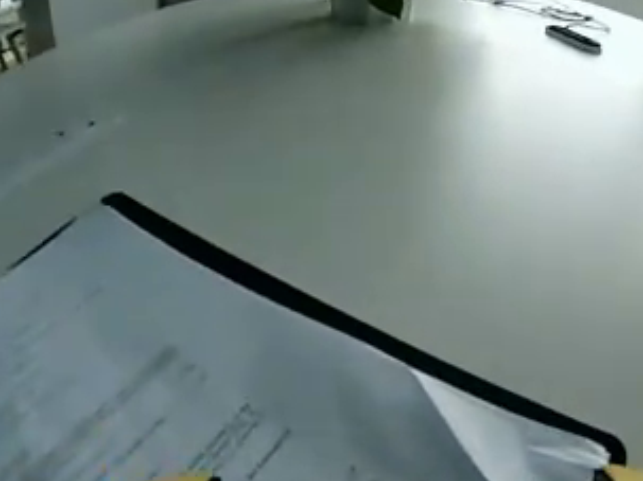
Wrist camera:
(1) What's the as-the-crow-flies distance from point (168, 149) to point (476, 18)? Use cm. Return JSON.
Solution: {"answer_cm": 64.1}
(2) the depth at point (476, 18)? Use cm. Return JSON.
Solution: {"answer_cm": 70.8}
(3) Which is farther from the spot the photo was taken from, point (332, 191) or point (168, 149)? Return JSON.
Solution: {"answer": "point (168, 149)"}
(4) Which lies at the greater depth: point (516, 81) or point (584, 58)? Return JSON.
Solution: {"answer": "point (584, 58)"}
(5) Length of the straight line joining point (584, 58) and point (370, 248)? Use cm. Return JSON.
Solution: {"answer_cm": 55.5}
(6) How far is point (370, 248) from me, looking through this camera? Use cm. Return JSON.
Solution: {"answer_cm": 22.3}
